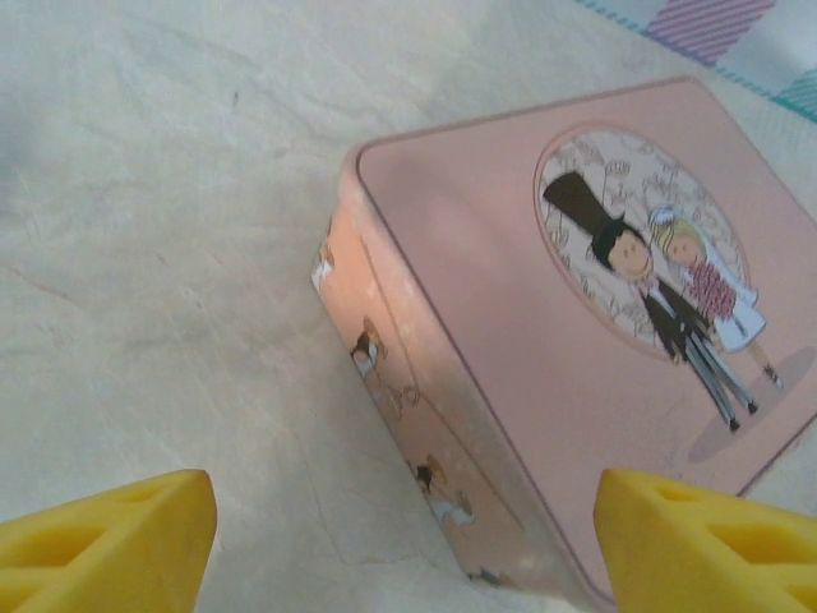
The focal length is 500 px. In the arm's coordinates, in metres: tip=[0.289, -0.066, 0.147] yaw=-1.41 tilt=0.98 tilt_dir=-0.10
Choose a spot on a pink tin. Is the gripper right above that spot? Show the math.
Pink tin: at (576, 383)
Going straight down, the gripper lands at: (287, 535)
Offset right in the image ≈ 0.081 m
Offset up in the image ≈ 0.046 m
Image right, in the arm's axes = (cos(yaw), sin(yaw)) = (cos(-1.41), sin(-1.41)) = (0.160, -0.987)
Image up, in the arm's axes = (-sin(yaw), cos(yaw)) = (0.987, 0.160)
Move = offset right * image right + offset up * image up = 0.081 * (0.160, -0.987) + 0.046 * (0.987, 0.160) = (0.058, -0.073) m
Target = tip + move = (0.289, -0.066) + (0.058, -0.073) = (0.347, -0.139) m
Distance to move = sqrt(0.058^2 + (-0.073)^2) = 0.093 m
Lined up (within 0.02 m)? 0.093 >= 0.02, so no
